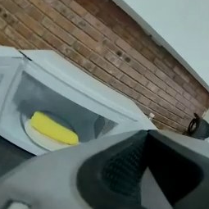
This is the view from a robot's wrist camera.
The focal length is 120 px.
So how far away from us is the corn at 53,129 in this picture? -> 401 millimetres
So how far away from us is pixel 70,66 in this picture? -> 462 millimetres
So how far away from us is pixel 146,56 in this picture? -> 768 millimetres
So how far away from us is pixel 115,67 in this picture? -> 780 millimetres
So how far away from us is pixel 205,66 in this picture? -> 714 millimetres
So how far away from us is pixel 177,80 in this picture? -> 875 millimetres
